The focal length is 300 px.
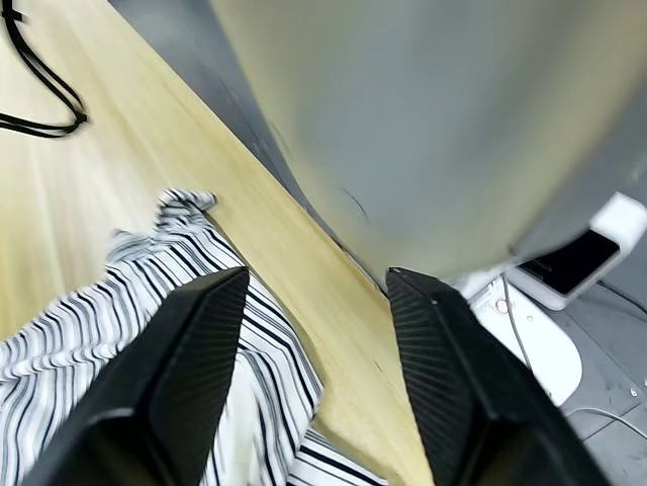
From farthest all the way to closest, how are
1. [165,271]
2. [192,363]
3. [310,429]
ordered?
[165,271] > [310,429] > [192,363]

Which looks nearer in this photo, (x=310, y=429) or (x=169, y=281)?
(x=310, y=429)

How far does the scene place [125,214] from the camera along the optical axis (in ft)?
1.095

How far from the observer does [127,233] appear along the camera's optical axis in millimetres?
319

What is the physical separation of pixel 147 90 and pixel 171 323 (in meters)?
0.526

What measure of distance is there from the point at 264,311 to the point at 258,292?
0.062ft

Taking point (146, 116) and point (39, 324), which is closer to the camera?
point (39, 324)

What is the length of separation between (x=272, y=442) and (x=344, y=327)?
3.50 inches

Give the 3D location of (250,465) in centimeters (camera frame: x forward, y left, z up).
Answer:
(19.7, 4.9, -13.1)

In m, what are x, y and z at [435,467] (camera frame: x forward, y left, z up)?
(0.069, -0.024, -0.047)

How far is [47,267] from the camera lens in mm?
319

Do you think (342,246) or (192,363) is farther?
(342,246)

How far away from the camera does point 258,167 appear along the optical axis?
1.080 ft

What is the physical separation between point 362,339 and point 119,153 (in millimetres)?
388

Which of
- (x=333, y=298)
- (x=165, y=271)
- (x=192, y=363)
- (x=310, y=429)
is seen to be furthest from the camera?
(x=165, y=271)

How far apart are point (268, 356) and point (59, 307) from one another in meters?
0.218

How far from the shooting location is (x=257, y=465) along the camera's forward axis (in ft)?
0.643

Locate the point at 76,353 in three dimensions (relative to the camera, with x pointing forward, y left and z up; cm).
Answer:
(26.0, 21.3, -7.9)

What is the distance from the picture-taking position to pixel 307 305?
0.798ft

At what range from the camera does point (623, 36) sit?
7.6 centimetres

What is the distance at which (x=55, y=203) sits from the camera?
0.370 metres

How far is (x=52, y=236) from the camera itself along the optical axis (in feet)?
1.123

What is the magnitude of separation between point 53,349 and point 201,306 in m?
0.298
